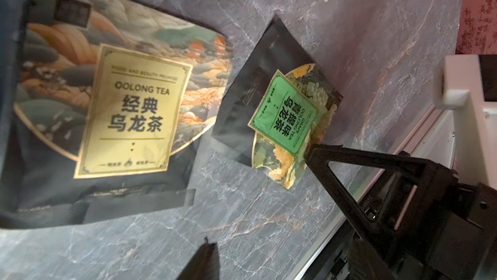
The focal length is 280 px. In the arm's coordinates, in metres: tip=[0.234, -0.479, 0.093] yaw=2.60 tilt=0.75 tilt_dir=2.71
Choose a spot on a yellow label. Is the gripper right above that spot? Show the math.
Yellow label: pixel (138, 81)
Spot straight below the gripper: (188, 159)
Gap right in the image ≈ -0.017 m
Gap up in the image ≈ 0.045 m
Image right, in the arm's axes = (cos(yaw), sin(yaw)) = (cos(2.60), sin(2.60)) = (-0.857, 0.516)
Image up, in the arm's axes = (-sin(yaw), cos(yaw)) = (-0.516, -0.857)
Move = gap right * image right + gap up * image up = -0.017 * (-0.857, 0.516) + 0.045 * (-0.516, -0.857) = (-0.009, -0.047) m
New position = tip + move = (0.234, -0.479) + (-0.009, -0.047) = (0.225, -0.526) m
Distance to move = sqrt((-0.009)^2 + (-0.047)^2) = 0.048 m
Lined up (within 0.02 m)? 0.048 >= 0.02, so no
